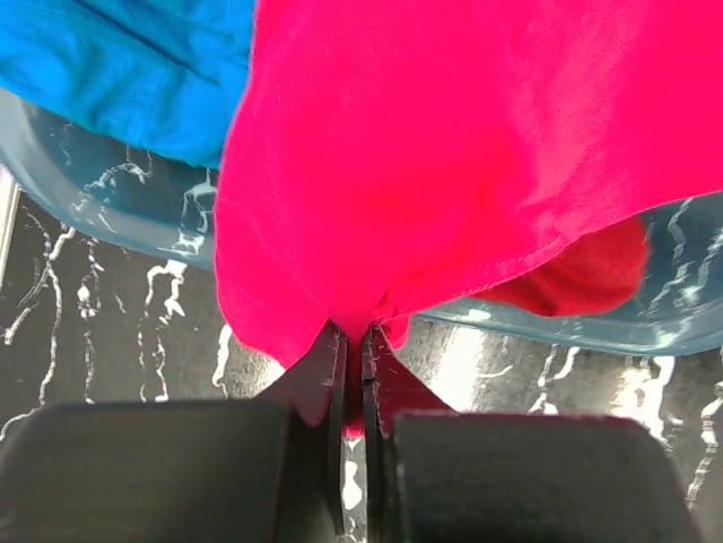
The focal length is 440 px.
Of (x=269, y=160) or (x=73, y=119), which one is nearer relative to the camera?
(x=269, y=160)

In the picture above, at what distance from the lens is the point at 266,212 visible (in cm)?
12.3

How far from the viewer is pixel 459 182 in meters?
0.113

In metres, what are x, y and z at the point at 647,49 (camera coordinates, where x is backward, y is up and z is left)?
(-0.098, 0.051, -0.064)

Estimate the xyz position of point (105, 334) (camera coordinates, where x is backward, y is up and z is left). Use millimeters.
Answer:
(-268, -36, 158)

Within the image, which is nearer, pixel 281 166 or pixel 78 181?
pixel 281 166

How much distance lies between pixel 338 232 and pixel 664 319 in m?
0.148

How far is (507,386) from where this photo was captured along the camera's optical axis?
25.8 cm

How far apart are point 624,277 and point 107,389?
0.286 metres

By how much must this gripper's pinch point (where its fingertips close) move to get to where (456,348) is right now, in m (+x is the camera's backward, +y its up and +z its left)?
(-0.109, -0.024, -0.057)

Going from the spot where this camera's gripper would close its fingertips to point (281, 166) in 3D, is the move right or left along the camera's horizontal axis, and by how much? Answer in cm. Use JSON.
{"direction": "left", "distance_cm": 2.0}

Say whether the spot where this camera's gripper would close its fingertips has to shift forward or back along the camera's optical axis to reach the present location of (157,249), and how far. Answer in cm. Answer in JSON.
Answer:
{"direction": "forward", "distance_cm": 3.4}

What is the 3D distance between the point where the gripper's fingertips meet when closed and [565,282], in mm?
78

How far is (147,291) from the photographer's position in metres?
0.265

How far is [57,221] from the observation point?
0.868ft

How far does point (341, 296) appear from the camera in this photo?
118mm

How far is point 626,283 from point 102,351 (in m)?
0.283

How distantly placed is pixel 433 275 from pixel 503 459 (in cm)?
8.9

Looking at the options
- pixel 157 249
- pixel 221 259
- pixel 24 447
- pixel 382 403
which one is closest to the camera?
pixel 24 447

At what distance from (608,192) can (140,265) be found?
0.249 meters

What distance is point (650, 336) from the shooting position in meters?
0.178

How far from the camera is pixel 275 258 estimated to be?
126 mm

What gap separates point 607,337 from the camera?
7.06 inches

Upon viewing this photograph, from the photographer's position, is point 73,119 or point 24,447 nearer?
point 24,447

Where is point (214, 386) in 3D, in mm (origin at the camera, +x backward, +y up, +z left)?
(-267, -67, 91)

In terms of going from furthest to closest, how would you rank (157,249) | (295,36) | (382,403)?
(157,249), (295,36), (382,403)

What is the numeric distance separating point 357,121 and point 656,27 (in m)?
0.069
